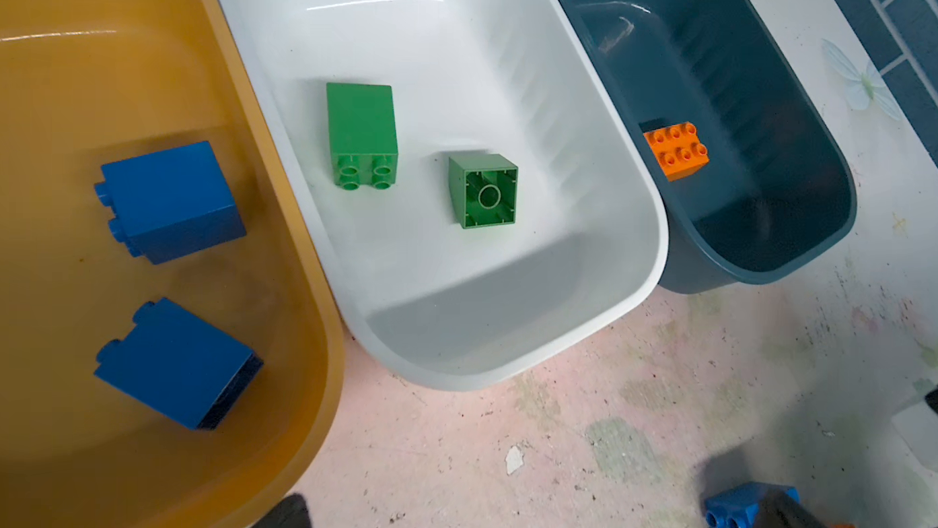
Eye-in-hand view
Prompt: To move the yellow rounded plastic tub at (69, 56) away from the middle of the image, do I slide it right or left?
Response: left

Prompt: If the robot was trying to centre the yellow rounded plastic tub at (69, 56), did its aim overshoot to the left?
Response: no

